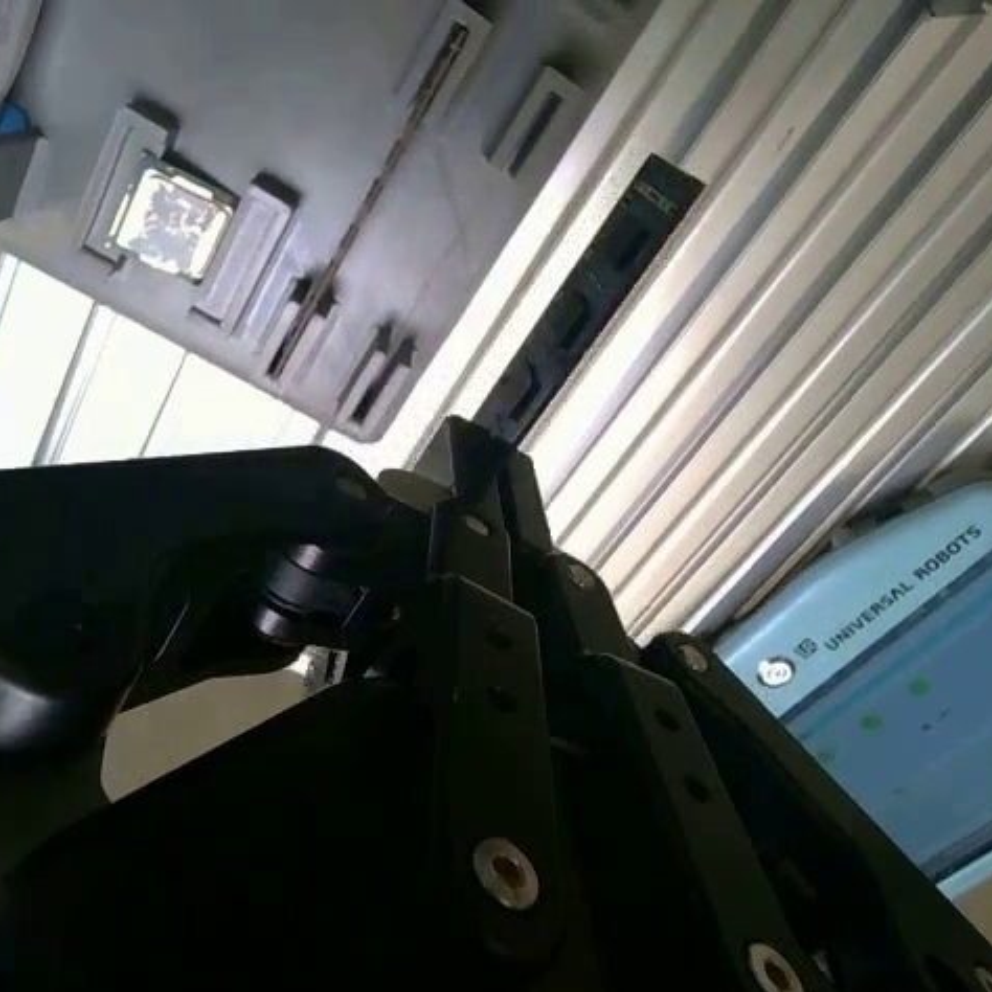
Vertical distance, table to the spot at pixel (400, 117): 0.0 centimeters.
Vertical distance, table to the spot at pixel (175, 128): 0.0 centimeters.
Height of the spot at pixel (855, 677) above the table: 3.2 centimeters.
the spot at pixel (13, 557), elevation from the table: 25.1 centimeters.
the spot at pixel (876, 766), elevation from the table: 3.3 centimeters.
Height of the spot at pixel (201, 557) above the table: 23.8 centimeters.
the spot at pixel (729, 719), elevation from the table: 24.1 centimeters.
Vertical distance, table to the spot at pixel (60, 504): 24.1 centimeters.
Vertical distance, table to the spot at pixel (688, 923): 27.6 centimeters.
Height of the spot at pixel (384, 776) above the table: 26.1 centimeters.
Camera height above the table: 31.5 centimeters.
